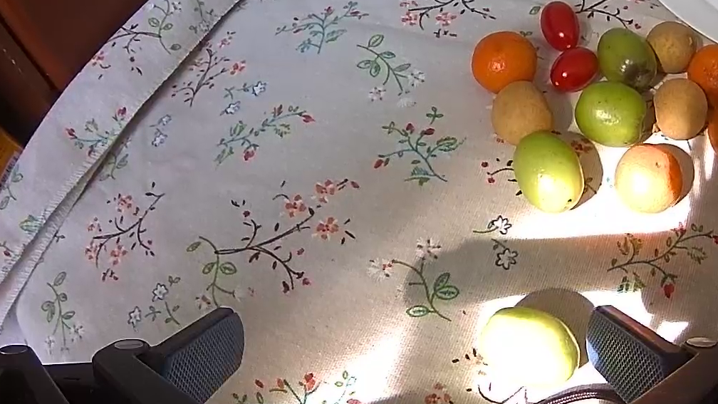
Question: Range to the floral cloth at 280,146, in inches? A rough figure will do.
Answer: Approximately 10in.

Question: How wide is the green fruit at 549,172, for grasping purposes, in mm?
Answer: About 26mm across.

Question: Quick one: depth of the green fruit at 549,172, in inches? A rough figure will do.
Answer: 8in, roughly.

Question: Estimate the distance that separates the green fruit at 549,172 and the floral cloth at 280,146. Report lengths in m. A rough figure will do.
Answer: Approximately 0.13m.

